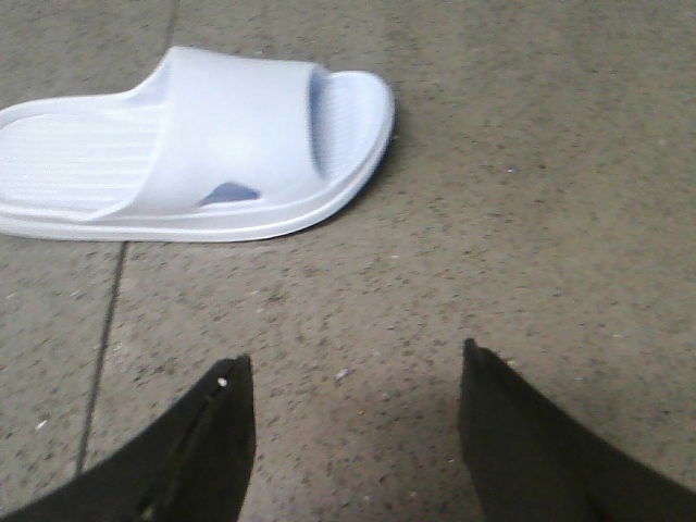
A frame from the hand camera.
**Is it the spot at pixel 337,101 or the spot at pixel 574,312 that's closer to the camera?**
the spot at pixel 574,312

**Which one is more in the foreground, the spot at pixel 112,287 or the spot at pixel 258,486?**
the spot at pixel 258,486

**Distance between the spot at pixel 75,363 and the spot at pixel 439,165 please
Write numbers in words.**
twenty-two centimetres

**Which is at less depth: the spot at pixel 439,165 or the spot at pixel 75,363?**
the spot at pixel 75,363

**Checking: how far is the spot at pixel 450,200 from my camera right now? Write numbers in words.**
thirty-one centimetres

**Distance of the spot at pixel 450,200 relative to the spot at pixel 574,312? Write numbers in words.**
nine centimetres

